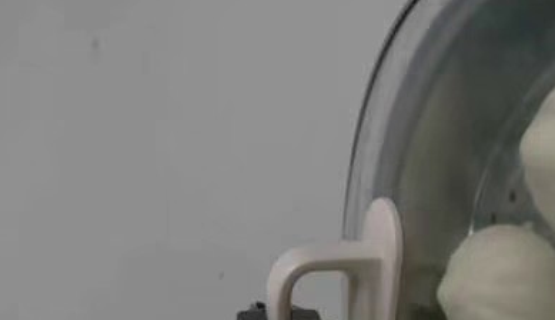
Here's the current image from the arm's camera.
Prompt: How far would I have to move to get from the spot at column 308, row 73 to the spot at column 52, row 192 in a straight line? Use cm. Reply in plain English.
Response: I'd say 28.9 cm.

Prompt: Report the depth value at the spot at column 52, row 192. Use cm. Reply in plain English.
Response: Estimated at 46.8 cm.

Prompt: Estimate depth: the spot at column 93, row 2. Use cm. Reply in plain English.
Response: Close to 46.8 cm.

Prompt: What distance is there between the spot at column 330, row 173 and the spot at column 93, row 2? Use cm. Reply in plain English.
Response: They're about 29.1 cm apart.

